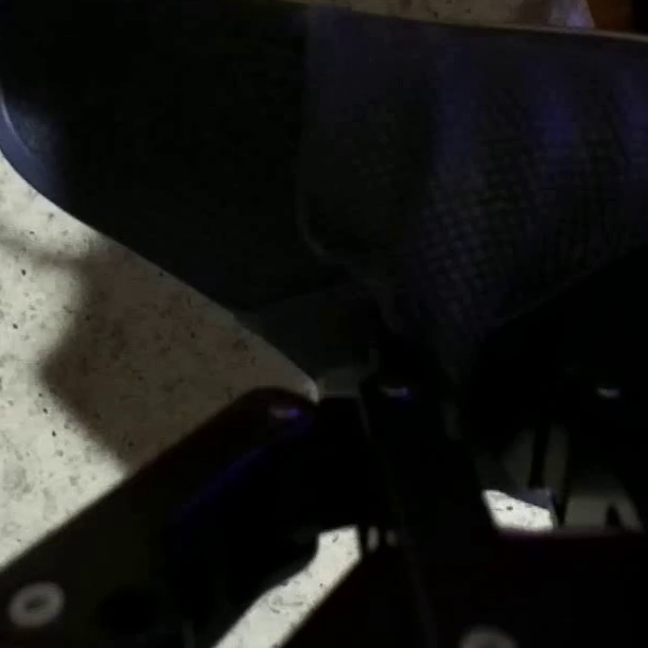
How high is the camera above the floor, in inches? 12.5 inches.
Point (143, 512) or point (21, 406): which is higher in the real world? Point (143, 512).
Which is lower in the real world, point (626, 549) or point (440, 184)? Point (440, 184).
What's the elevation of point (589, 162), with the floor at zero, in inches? 6.5 inches.
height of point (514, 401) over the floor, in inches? 7.1 inches.
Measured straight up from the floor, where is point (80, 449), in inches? 0.0 inches.
